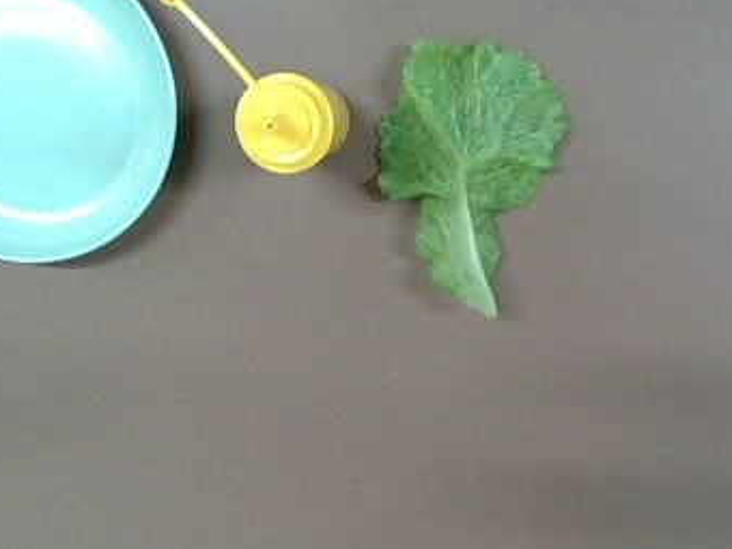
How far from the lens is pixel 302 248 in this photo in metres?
0.57

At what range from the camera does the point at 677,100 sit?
0.54 meters

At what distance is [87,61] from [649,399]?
43.5 centimetres

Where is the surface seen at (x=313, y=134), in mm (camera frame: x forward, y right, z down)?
(405, -24, -66)

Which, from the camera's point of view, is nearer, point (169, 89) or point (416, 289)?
point (169, 89)

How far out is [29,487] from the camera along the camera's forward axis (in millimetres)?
608

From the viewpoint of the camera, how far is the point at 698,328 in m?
0.56

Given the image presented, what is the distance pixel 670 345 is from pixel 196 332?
327mm

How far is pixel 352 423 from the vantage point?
58.6 centimetres

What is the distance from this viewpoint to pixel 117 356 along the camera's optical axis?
0.59 metres

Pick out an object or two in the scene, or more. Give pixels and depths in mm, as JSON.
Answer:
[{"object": "mint green plate", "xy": [13, 95], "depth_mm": 553}, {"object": "green lettuce leaf", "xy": [468, 145], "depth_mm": 526}, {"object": "yellow squeeze bottle", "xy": [291, 121], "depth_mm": 401}]

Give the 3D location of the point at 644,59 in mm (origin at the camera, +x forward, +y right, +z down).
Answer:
(533, 178, -137)

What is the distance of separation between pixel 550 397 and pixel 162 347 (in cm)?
27.2

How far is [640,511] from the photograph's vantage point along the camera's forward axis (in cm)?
58.6

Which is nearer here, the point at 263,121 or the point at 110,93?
the point at 263,121

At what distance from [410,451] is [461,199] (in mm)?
185

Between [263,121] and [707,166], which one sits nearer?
[263,121]

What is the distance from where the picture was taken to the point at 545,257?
0.56 meters
